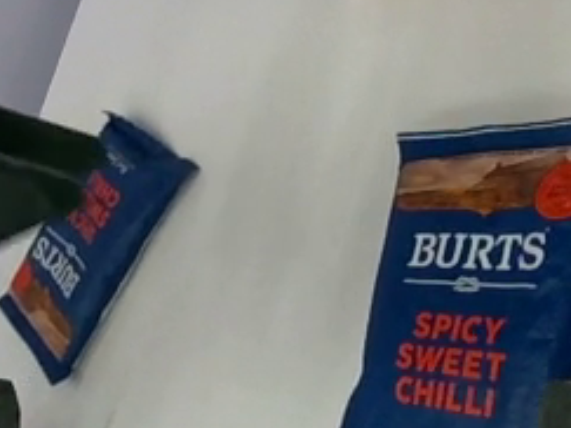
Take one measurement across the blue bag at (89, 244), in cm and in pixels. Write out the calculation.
Actual size: about 19.2 cm
Edge pixels: (28, 344), (154, 140)
Size in the image = sqrt((154 - 28)^2 + (344 - 140)^2) = 240 px
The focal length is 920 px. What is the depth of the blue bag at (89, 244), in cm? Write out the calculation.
Distance from the camera = focal length * actual size / size in the image = 920 * 19.2 / 240 = 73.6 cm
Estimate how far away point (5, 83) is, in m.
0.923
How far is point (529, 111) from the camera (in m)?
0.484
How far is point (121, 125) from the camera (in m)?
0.752
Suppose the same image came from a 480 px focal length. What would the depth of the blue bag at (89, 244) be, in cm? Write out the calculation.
Distance from the camera = focal length * actual size / size in the image = 480 * 19.2 / 240 = 38.4 cm
